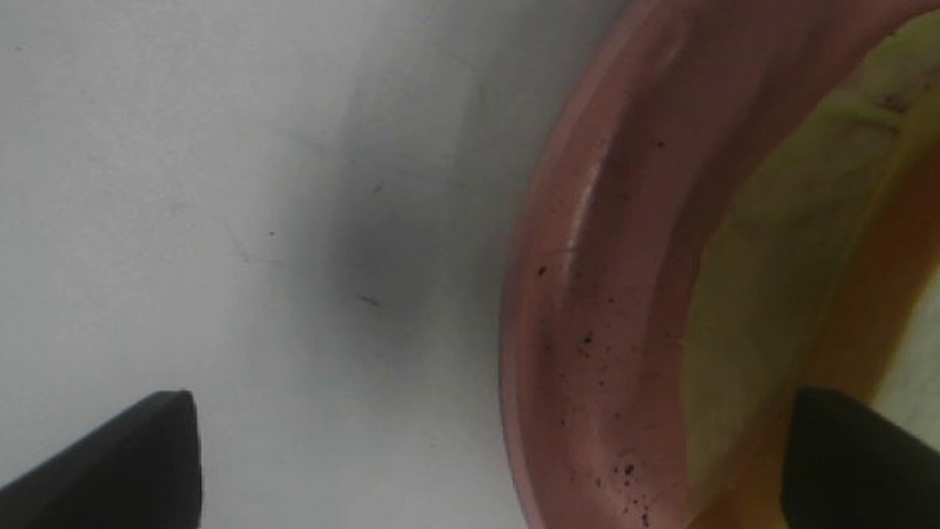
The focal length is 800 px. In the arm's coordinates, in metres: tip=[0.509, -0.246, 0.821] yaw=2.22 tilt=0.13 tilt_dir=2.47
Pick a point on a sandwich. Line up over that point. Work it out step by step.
Sandwich: pixel (902, 307)
Going straight down, the gripper lands at: (454, 284)
Gap right in the picture ≈ 0.073 m
Gap up in the picture ≈ 0.014 m (measured in the arm's xy plane; from this camera angle, the point appears below the landing spot)
Picture right, in the arm's axes = (cos(yaw), sin(yaw)) = (cos(2.22), sin(2.22)) = (-0.605, 0.797)
Picture up, in the arm's axes = (-sin(yaw), cos(yaw)) = (-0.797, -0.605)
Move = gap right · picture right + gap up · picture up = 0.073 · (-0.605, 0.797) + 0.014 · (-0.797, -0.605) = (-0.055, 0.050) m
New position = tip + move = (0.509, -0.246) + (-0.055, 0.050) = (0.454, -0.196) m
Distance to move = √((-0.055)² + 0.050²) = 0.074 m
Lined up before the move (within 0.02 m)? 0.074 ≥ 0.02, so no
